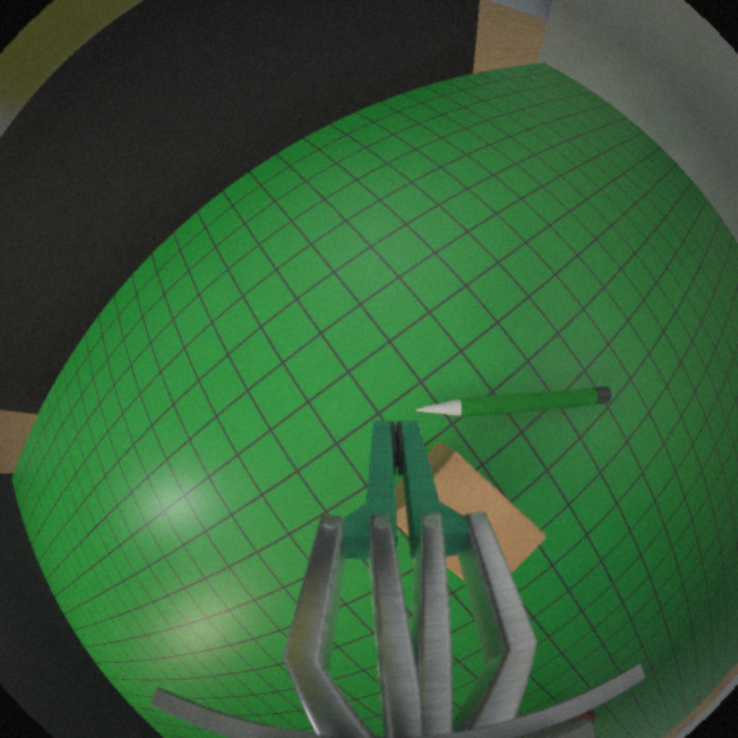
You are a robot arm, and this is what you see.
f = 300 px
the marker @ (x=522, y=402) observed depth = 6.7 inches.
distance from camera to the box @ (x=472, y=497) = 4.5 inches.
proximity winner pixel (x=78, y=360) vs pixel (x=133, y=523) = Pixel (x=133, y=523).
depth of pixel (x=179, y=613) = 7.1 inches.
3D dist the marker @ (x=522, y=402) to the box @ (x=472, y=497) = 3.2 inches.
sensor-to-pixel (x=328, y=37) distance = 9.3 inches.
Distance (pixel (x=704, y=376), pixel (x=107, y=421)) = 23.0 inches.
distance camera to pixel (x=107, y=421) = 8.7 inches.
